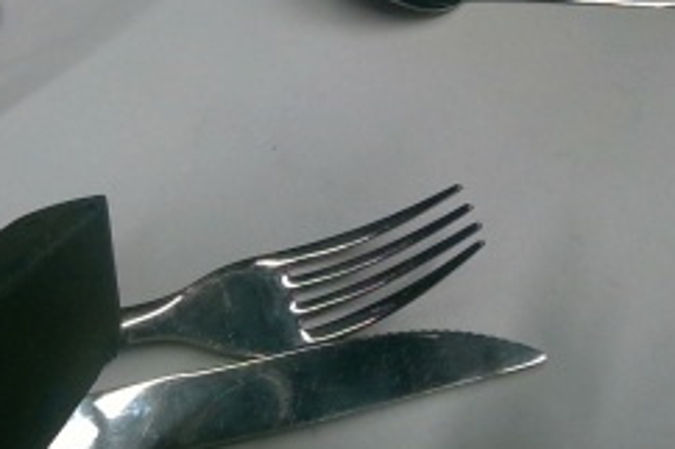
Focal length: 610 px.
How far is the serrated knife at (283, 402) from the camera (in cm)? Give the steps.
Real size ≈ 1.4 cm
Edge pixels: (273, 358), (289, 428)
Size in pixels = √((289 - 273)² + (428 - 358)²) = 72 px
Depth = focal length × real size / size in pixels = 610 × 1.4 / 72 = 11.9 cm
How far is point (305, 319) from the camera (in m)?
0.132
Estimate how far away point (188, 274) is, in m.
0.137
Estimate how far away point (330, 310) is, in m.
0.134
